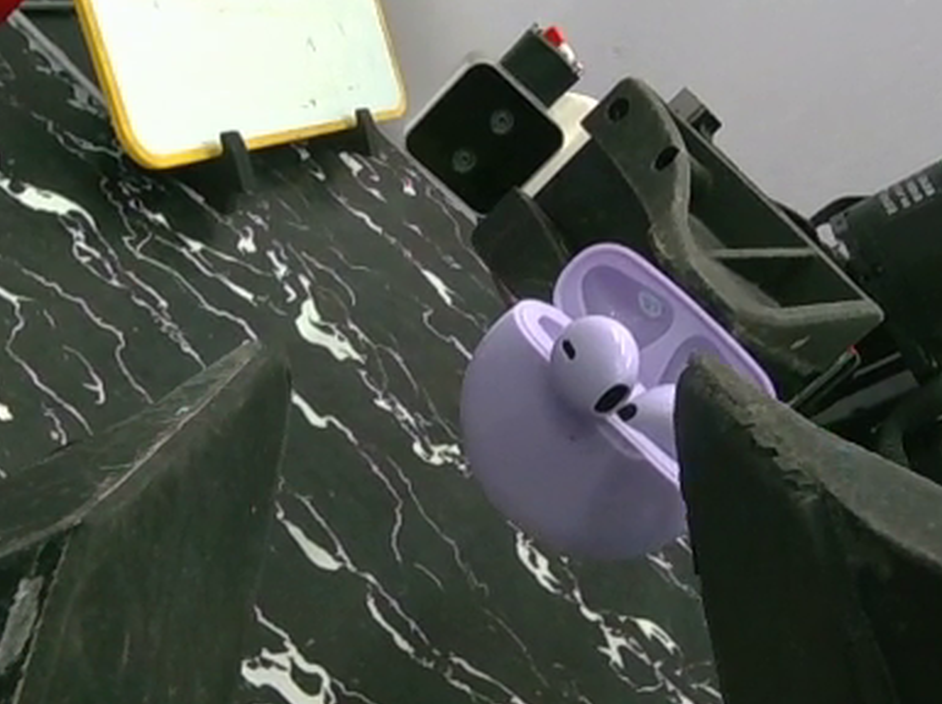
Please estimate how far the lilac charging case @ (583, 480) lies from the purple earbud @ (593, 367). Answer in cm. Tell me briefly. Best guess: 2.1 cm.
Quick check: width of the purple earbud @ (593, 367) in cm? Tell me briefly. Approximately 1.5 cm.
